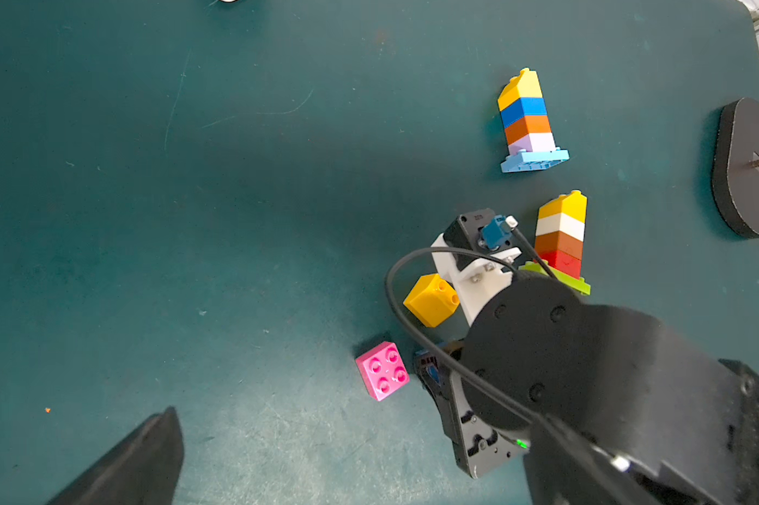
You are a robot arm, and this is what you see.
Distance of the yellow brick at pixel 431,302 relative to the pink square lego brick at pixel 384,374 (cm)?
6.7

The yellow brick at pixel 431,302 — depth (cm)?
30.6

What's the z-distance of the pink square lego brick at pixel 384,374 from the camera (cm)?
29.3

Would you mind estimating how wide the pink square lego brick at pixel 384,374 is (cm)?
3.5

